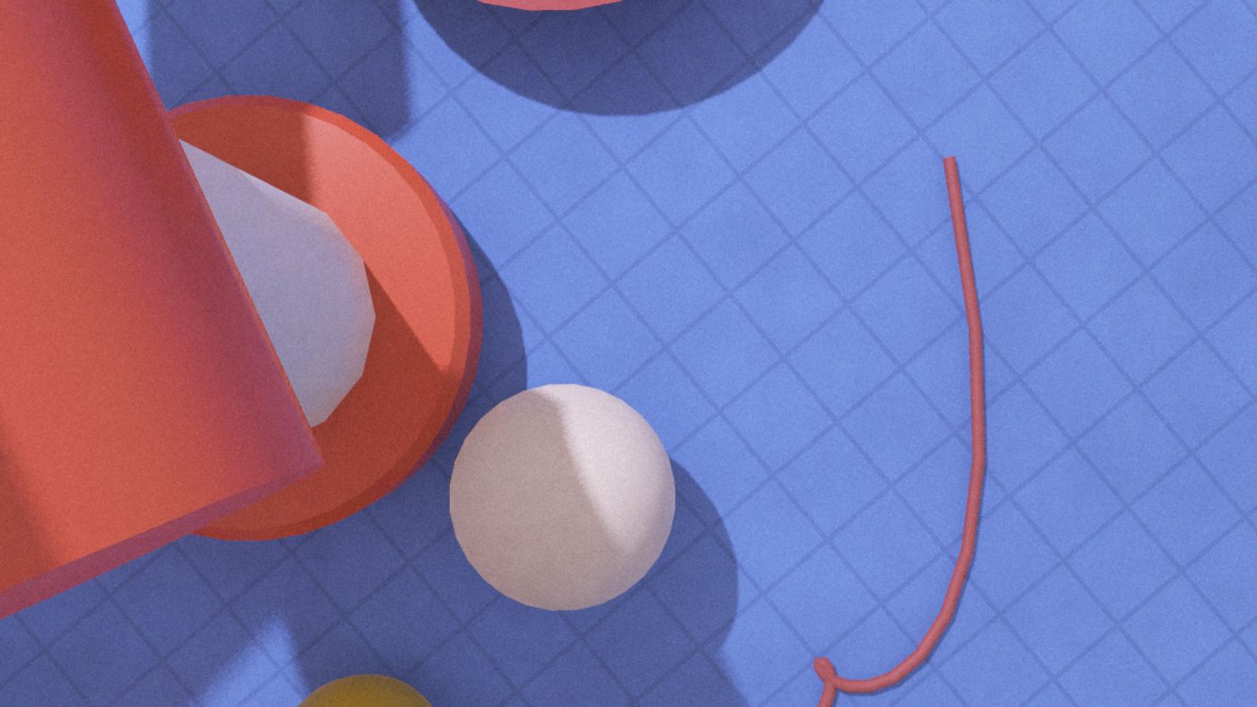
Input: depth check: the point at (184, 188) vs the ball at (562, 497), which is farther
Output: The farther one is the ball at (562, 497).
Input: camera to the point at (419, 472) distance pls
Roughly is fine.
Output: 350 mm or so.
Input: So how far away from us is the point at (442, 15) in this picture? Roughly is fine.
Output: Roughly 352 mm from the viewpoint.
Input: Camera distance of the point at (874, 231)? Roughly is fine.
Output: I'd say 351 mm.
